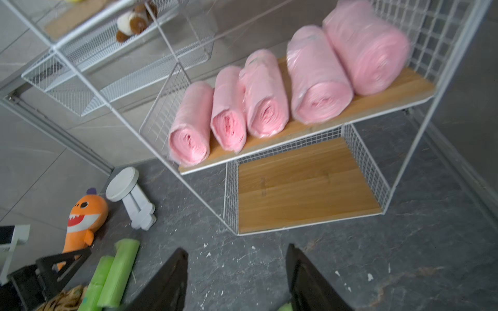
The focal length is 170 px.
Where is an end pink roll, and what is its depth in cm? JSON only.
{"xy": [191, 130], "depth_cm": 21.4}
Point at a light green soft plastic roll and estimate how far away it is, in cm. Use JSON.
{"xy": [126, 245], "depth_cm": 47.2}
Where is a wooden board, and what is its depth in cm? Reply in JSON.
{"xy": [305, 186], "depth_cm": 40.4}
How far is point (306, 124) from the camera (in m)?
0.19
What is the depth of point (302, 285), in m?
0.07
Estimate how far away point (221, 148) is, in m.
0.23
